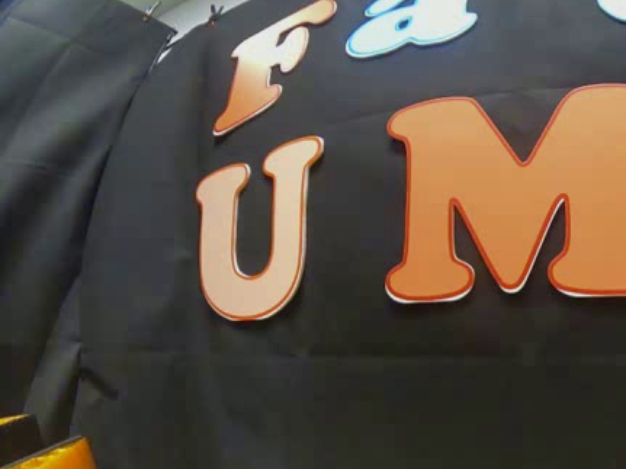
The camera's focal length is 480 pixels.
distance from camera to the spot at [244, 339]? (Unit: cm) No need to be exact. 69 cm
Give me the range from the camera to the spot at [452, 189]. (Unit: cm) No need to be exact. 57 cm
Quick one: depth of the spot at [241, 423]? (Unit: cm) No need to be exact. 67 cm
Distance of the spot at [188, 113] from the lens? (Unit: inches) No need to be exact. 39 in
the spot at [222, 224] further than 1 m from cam no
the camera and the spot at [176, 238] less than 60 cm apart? no
